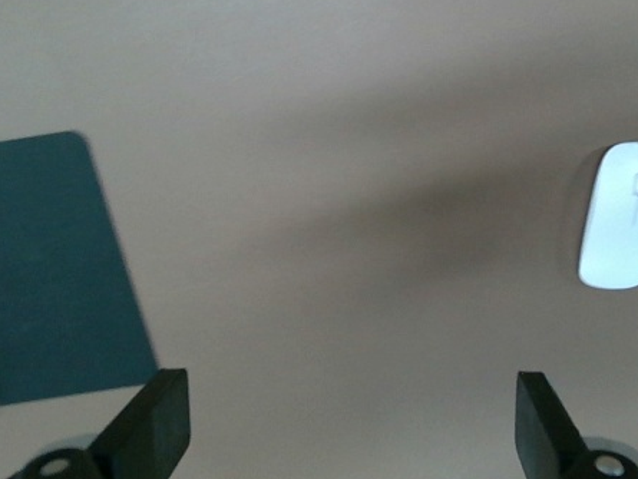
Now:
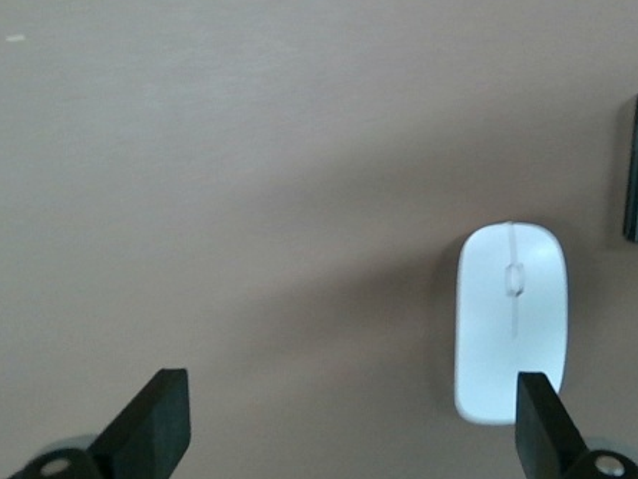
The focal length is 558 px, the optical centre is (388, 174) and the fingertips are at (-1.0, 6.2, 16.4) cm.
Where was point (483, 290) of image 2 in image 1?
[616, 189]
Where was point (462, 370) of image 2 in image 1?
[588, 245]
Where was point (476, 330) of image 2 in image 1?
[606, 217]
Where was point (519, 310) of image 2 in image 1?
out of view
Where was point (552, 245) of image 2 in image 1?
out of view
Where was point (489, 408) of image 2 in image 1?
[603, 277]
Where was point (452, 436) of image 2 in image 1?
[570, 295]
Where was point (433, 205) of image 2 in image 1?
[568, 122]
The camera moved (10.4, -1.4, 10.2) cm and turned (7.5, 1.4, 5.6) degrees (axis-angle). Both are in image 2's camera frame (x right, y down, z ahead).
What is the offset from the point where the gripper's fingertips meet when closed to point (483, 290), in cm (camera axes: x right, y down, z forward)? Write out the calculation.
In image 1: (616, 189)
Lens distortion: small
With the camera's turn undone = (616, 189) rotated by (-7.5, -1.4, -5.6) degrees = (606, 240)
Shift in x = 606 - 483 = 123 px
Pixels from centre = 606 - 388 = 218 px
Depth = (focal length · move right - pixels from centre · move ahead) / shift = (558 · 10.4 - 218 · 10.2) / 123 = (5803.2 - 2223.6) / 123 = 3579.6 / 123 = 29.1 cm
Right of the camera = (x - centre x) · depth / focal length = (483 - 388) · 29.1 / 558 = 5.0 cm
Down from the camera = (y - centre y) · depth / focal length = (290 - 174) · 29.1 / 558 = 6.0 cm
From the fingertips = (right, down, depth) - fingertips = (5.0, 6.0, 29.1) - (-1.0, 6.2, 16.4) = (6.0, -0.2, 12.7) cm
Would the fingertips close on that exact spot? no
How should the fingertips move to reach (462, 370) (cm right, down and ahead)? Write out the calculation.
In image 1: (588, 245)
Lens distortion: small
With the camera's turn undone = (588, 245) rotated by (-7.5, -1.4, -5.6) degrees = (587, 300)
Shift in x = 587 - 462 = 125 px
Pixels from centre = 587 - 388 = 199 px
Depth = (focal length · move right - pixels from centre · move ahead) / shift = (558 · 10.4 - 199 · 10.2) / 125 = (5803.2 - 2029.8) / 125 = 3773.4 / 125 = 30.2 cm
Right of the camera = (x - centre x) · depth / focal length = (462 - 388) · 30.2 / 558 = 4.0 cm
Down from the camera = (y - centre y) · depth / focal length = (370 - 174) · 30.2 / 558 = 10.6 cm
From the fingertips = (right, down, depth) - fingertips = (4.0, 10.6, 30.2) - (-1.0, 6.2, 16.4) = (5.0, 4.4, 13.8) cm
Would the fingertips close on that exact spot? no
